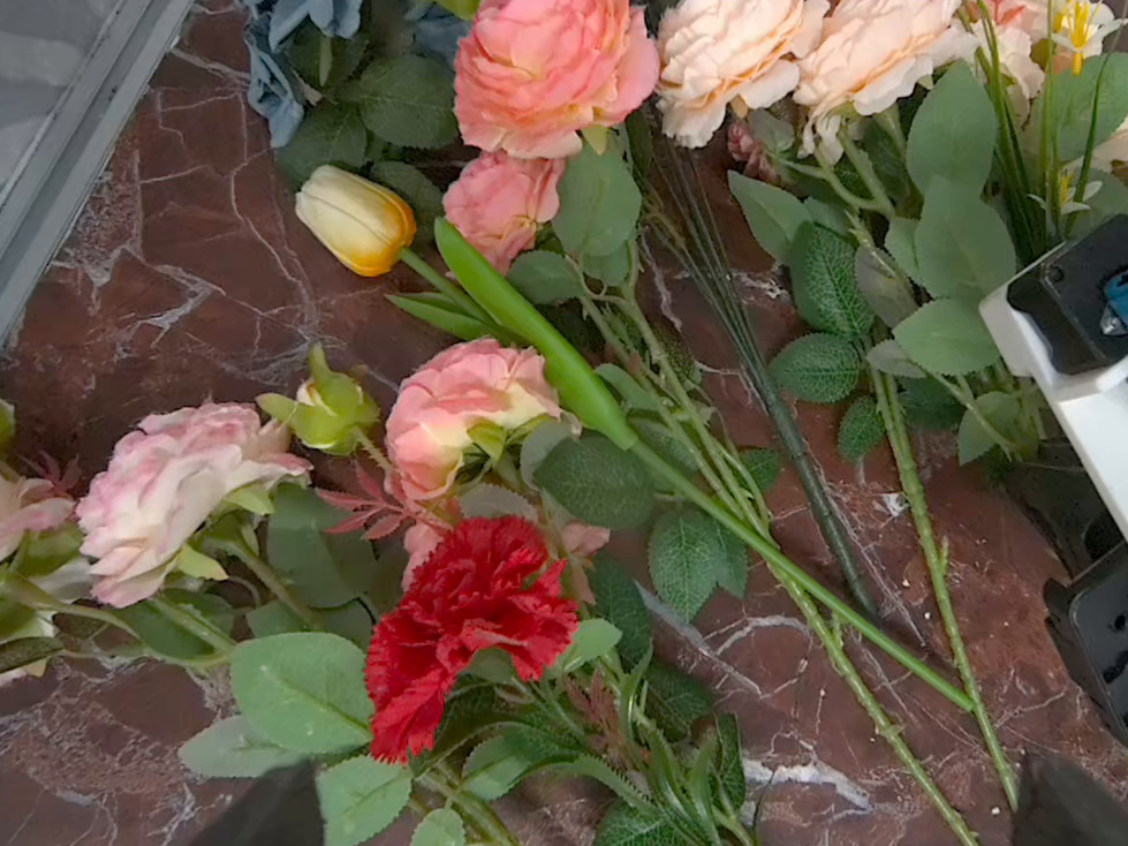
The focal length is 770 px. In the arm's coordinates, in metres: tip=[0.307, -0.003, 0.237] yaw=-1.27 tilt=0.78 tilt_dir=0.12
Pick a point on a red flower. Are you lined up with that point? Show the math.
Red flower: pixel (485, 597)
Spot straight below the gripper: (576, 686)
Gap right in the image ≈ -0.031 m
Gap up in the image ≈ 0.026 m
Image right, in the arm's axes = (cos(yaw), sin(yaw)) = (cos(-1.27), sin(-1.27)) = (0.296, -0.955)
Image up, in the arm's axes = (-sin(yaw), cos(yaw)) = (0.955, 0.296)
Move = gap right × image right + gap up × image up = -0.031 × (0.296, -0.955) + 0.026 × (0.955, 0.296) = (0.016, 0.037) m
Target = tip + move = (0.307, -0.003) + (0.016, 0.037) = (0.323, 0.034) m
Length of the move = √(0.016² + 0.037²) = 0.040 m
Lined up (within 0.02 m)? 0.040 ≥ 0.02, so no
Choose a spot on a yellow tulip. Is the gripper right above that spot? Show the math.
Yellow tulip: pixel (355, 213)
Spot straight below the gripper: (576, 686)
Gap right in the image ≈ -0.090 m
Gap up in the image ≈ 0.160 m
Image right, in the arm's axes = (cos(yaw), sin(yaw)) = (cos(-1.27), sin(-1.27)) = (0.296, -0.955)
Image up, in the arm's axes = (-sin(yaw), cos(yaw)) = (0.955, 0.296)
Move = gap right × image right + gap up × image up = -0.090 × (0.296, -0.955) + 0.160 × (0.955, 0.296) = (0.126, 0.133) m
Target = tip + move = (0.307, -0.003) + (0.126, 0.133) = (0.433, 0.130) m
Length of the move = √(0.126² + 0.133²) = 0.183 m
Lined up (within 0.02 m)? 0.183 ≥ 0.02, so no
